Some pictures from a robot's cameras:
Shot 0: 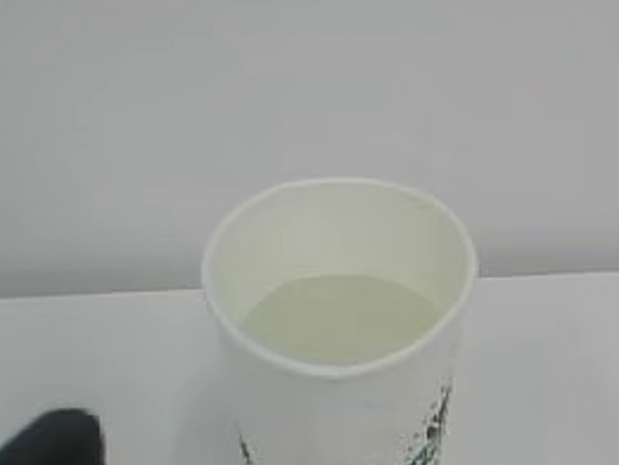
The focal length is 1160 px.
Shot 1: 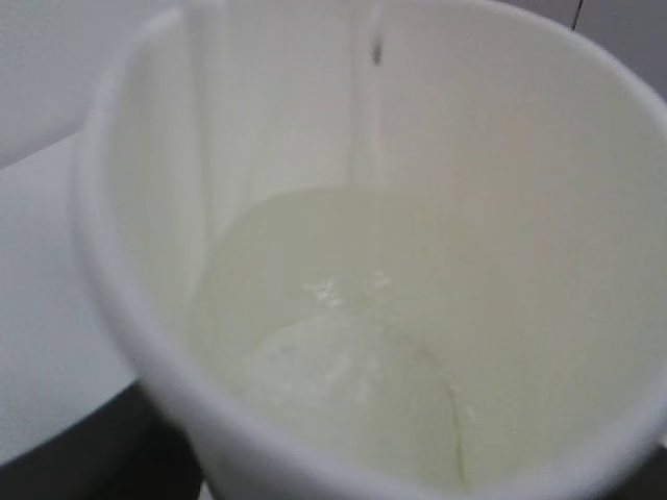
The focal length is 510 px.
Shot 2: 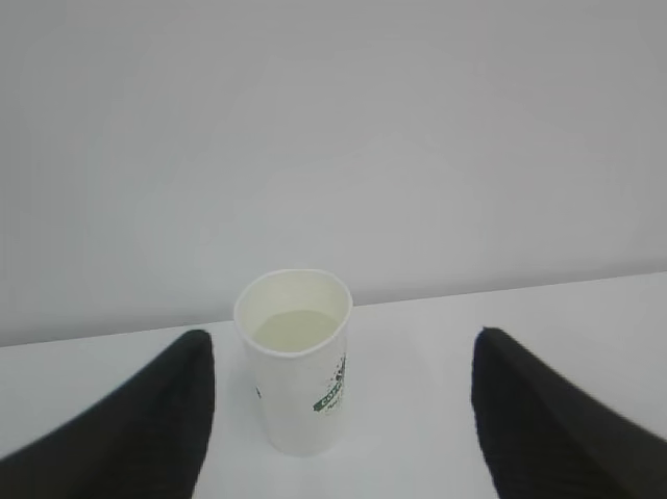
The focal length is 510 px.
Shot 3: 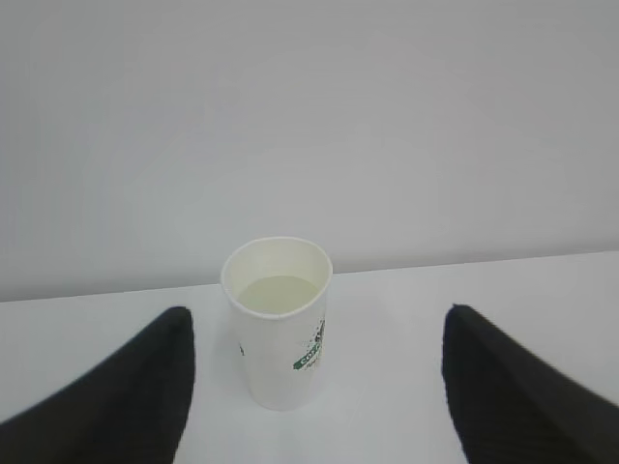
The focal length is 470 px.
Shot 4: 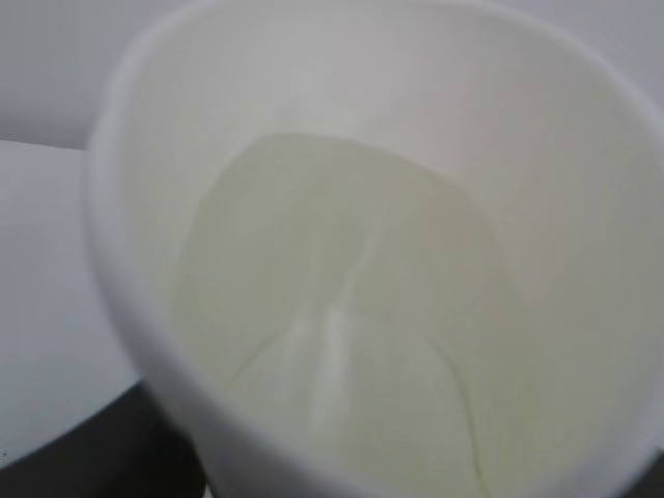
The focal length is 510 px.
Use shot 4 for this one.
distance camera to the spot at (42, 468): 7 cm
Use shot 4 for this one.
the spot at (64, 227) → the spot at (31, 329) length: 5 cm
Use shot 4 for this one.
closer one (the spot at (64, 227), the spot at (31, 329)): the spot at (31, 329)
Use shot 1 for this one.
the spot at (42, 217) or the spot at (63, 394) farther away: the spot at (42, 217)
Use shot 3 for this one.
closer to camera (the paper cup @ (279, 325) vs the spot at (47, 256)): the paper cup @ (279, 325)
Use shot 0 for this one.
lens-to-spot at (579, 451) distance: 43 cm
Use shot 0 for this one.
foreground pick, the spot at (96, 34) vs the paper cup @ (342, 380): the paper cup @ (342, 380)
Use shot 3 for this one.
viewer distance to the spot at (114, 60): 39 cm
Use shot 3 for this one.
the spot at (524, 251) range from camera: 56 cm
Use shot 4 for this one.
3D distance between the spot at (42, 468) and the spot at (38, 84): 23 cm
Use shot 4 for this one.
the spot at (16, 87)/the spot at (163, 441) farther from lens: the spot at (16, 87)
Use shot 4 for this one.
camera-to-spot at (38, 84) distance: 25 cm
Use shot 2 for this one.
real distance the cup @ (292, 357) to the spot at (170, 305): 26 cm
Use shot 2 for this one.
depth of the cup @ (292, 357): 30 cm
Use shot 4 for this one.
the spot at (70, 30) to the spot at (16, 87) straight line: 5 cm
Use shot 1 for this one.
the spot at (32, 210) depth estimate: 39 cm
